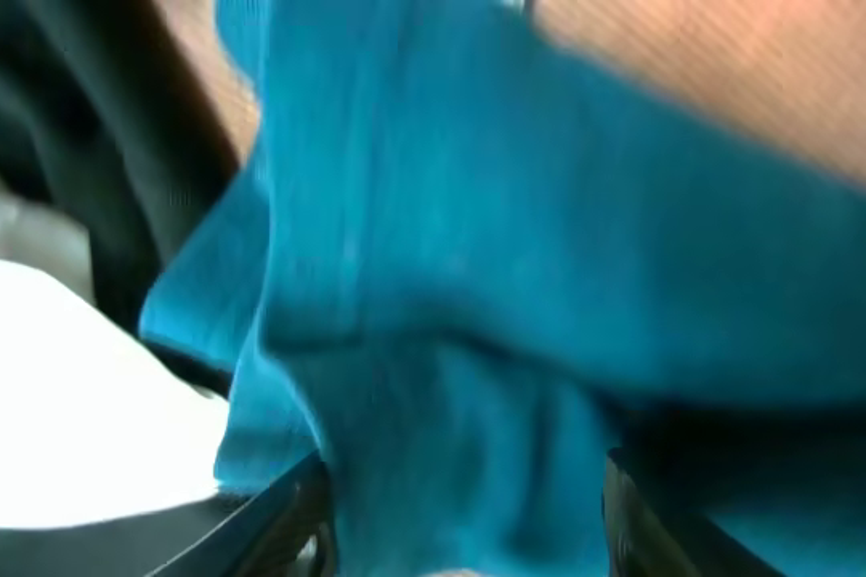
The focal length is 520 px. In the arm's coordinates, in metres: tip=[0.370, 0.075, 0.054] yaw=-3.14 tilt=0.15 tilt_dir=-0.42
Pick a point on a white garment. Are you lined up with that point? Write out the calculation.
White garment: at (92, 433)
Spot straight below the gripper: (489, 387)
Offset right in the image ≈ -0.113 m
Offset up in the image ≈ -0.028 m
Image right, in the arm's axes = (cos(yaw), sin(yaw)) = (cos(-3.14), sin(-3.14)) = (-1.000, -0.002)
Image up, in the arm's axes = (-sin(yaw), cos(yaw)) = (0.002, -1.000)
Move = offset right × image right + offset up × image up = -0.113 × (-1.000, -0.002) + (-0.028) × (0.002, -1.000) = (0.113, 0.028) m
Target = tip + move = (0.370, 0.075) + (0.113, 0.028) = (0.483, 0.103) m
Distance to move = √(0.113² + 0.028²) = 0.116 m
Lined up (within 0.02 m)? 0.116 ≥ 0.02, so no
